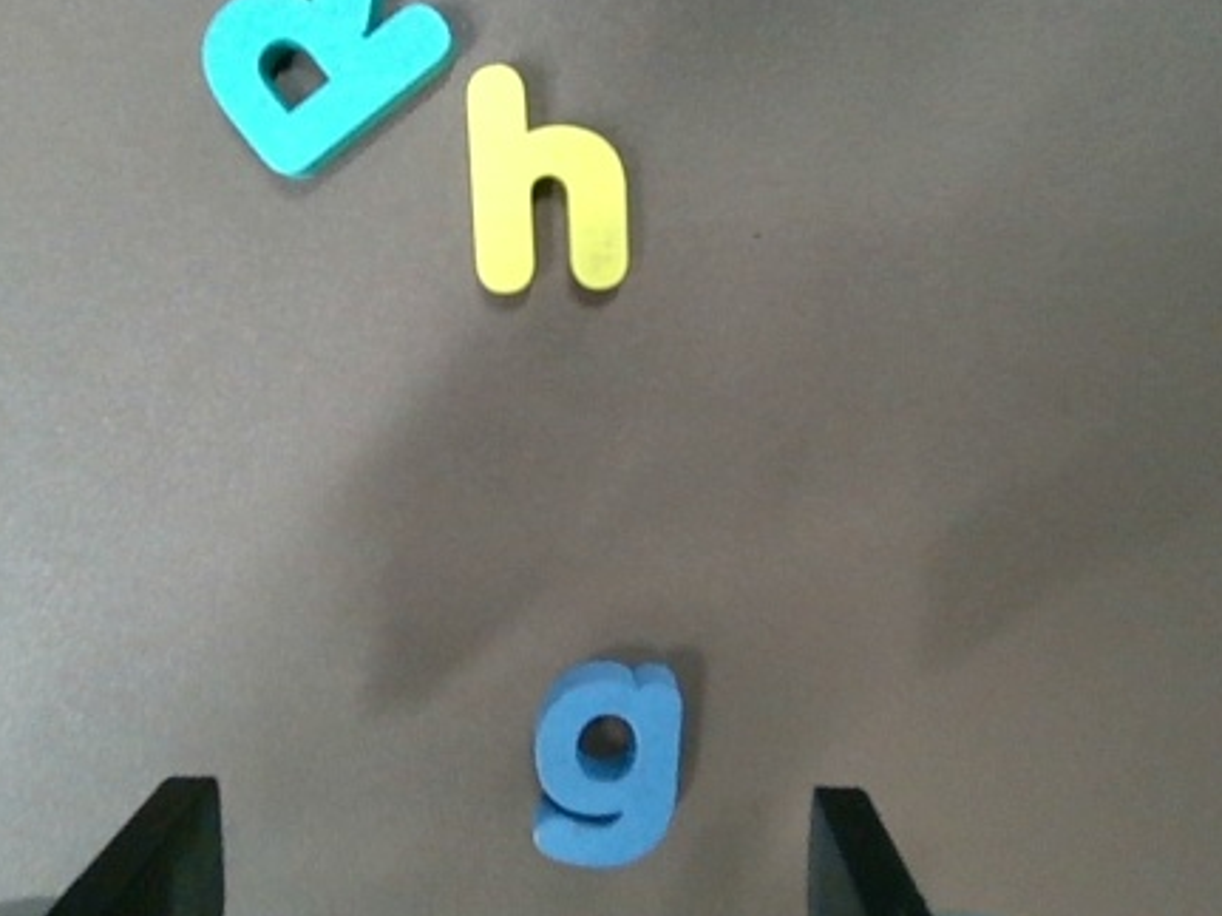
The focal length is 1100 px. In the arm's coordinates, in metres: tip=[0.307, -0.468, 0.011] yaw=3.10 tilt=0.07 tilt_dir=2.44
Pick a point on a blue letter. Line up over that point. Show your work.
Blue letter: pixel (611, 803)
Spot straight below the gripper: (516, 785)
Offset right in the image ~ 0.015 m
Offset up in the image ~ -0.001 m
Image right, in the arm's axes = (cos(yaw), sin(yaw)) = (cos(3.10), sin(3.10)) = (-0.999, 0.042)
Image up, in the arm's axes = (-sin(yaw), cos(yaw)) = (-0.042, -0.999)
Move = offset right * image right + offset up * image up = 0.015 * (-0.999, 0.042) + (-0.001) * (-0.042, -0.999) = (-0.015, 0.002) m
New position = tip + move = (0.307, -0.468) + (-0.015, 0.002) = (0.292, -0.466) m
Length of the move = sqrt((-0.015)**2 + 0.002**2) = 0.015 m
Lined up already (within 0.02 m)? 0.015 < 0.02, so yes
